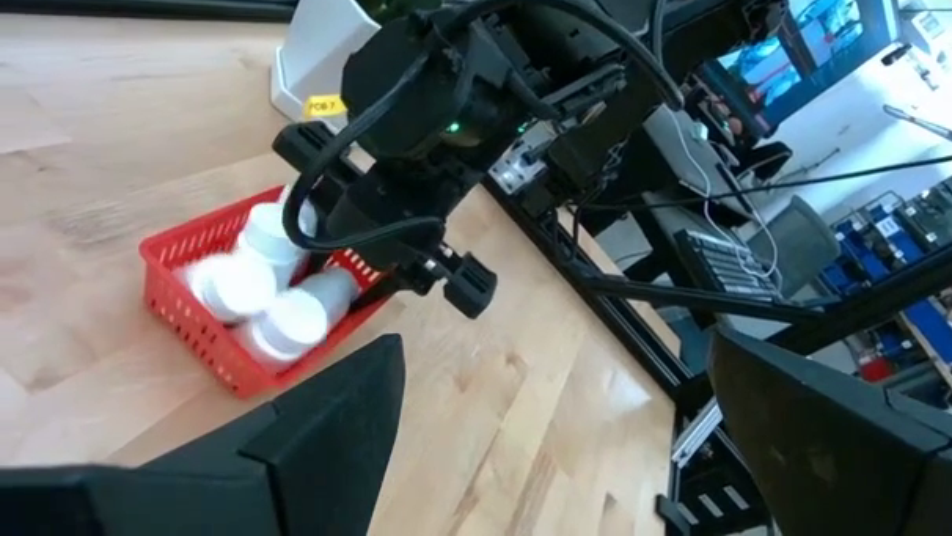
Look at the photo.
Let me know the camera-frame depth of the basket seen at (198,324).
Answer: approx. 0.294 metres
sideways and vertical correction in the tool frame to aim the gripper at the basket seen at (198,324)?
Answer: 0.190 metres left / 0.082 metres down
